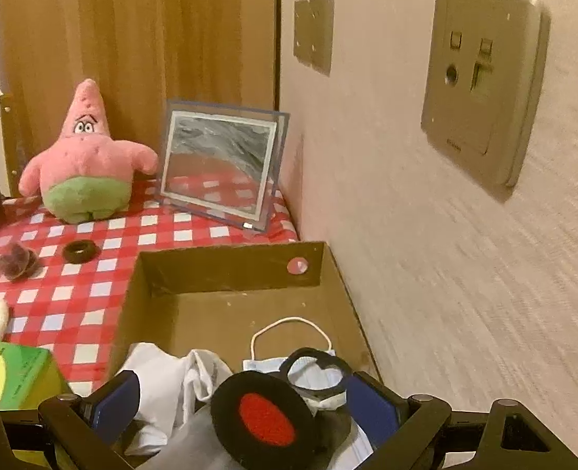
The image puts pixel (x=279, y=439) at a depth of 25.1 centimetres.
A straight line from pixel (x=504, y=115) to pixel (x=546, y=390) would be 11.4 centimetres long.
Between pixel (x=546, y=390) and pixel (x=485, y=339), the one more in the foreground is pixel (x=546, y=390).
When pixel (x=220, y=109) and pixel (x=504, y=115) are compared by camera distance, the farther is pixel (x=220, y=109).
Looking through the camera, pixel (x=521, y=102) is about 13.5 centimetres away.
